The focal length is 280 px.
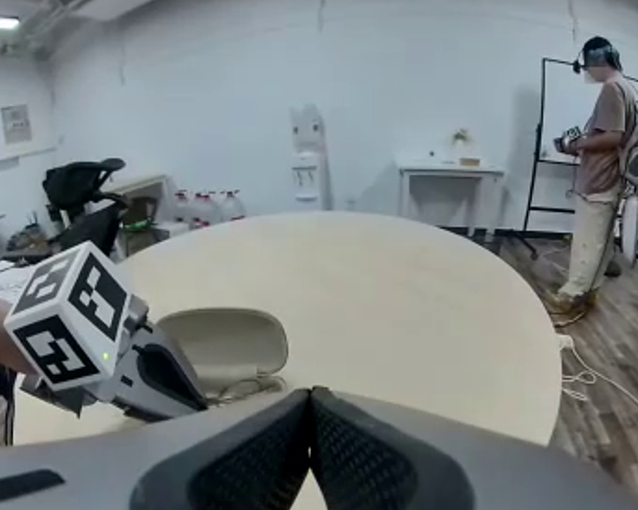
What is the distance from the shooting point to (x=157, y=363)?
0.242m

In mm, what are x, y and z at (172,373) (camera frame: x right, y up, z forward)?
(-144, -117, 247)

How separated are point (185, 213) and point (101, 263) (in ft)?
10.509

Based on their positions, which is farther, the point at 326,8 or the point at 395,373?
the point at 326,8

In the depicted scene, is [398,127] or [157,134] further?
[157,134]

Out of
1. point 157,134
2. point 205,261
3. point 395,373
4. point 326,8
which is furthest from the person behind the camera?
point 157,134

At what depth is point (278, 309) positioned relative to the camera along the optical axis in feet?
1.629

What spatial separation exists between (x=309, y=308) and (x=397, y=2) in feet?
9.289

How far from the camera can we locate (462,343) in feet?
1.263

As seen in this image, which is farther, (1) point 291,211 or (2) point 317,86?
(1) point 291,211

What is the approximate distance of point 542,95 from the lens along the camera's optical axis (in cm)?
182.0

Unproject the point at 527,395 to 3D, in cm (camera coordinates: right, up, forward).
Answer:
(25.8, -17.4, 28.2)

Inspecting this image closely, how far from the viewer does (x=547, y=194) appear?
222.9 cm

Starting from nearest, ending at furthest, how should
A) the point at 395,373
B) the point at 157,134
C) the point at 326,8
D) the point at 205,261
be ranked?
1. the point at 395,373
2. the point at 205,261
3. the point at 326,8
4. the point at 157,134

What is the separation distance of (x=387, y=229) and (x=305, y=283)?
1.178ft

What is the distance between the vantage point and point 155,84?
267.9 centimetres

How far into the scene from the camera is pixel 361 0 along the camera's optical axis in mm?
1998

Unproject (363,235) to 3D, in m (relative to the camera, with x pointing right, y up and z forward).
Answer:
(0.125, 0.055, 0.783)

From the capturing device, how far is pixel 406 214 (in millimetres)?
2288

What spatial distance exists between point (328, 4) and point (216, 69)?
1.280 m

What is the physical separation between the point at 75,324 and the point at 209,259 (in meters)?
0.567

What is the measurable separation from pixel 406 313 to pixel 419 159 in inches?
94.23

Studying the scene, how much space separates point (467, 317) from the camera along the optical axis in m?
0.438
